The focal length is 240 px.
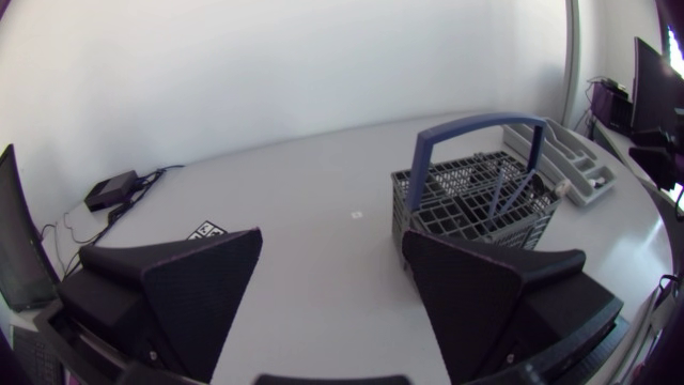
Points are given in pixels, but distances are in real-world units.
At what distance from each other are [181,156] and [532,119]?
90.2 centimetres

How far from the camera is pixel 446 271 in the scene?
0.07 metres

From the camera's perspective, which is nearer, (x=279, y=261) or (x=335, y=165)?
(x=279, y=261)

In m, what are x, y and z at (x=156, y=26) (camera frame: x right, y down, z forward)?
(-0.513, -0.435, 0.470)

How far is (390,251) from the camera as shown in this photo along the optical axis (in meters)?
0.36

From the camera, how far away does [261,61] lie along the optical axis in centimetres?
61.3

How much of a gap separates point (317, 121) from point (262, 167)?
233 mm

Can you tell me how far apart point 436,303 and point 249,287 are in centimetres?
33.0

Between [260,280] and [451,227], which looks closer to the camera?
[451,227]

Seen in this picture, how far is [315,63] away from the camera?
0.65 meters

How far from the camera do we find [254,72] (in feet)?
2.05

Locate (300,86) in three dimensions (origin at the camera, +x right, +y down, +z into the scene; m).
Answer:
(-0.091, -0.259, 0.674)

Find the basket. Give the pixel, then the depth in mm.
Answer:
(479, 199), 260 mm

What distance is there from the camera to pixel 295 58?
628 mm

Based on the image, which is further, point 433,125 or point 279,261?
point 433,125

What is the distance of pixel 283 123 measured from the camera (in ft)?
2.38

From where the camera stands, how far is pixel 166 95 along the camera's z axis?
59.2 cm

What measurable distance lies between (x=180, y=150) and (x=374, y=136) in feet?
2.08
